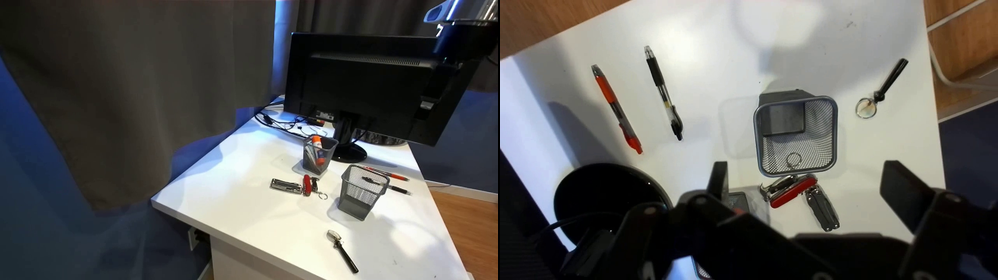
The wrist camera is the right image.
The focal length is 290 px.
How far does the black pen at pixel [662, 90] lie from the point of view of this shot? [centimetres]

41.2 cm

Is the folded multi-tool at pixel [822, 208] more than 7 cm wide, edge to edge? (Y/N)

N

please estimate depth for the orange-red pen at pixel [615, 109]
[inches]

16.5 in

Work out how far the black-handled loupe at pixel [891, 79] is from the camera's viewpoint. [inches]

16.6 in

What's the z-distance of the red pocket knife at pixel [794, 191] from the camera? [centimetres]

47.6 cm

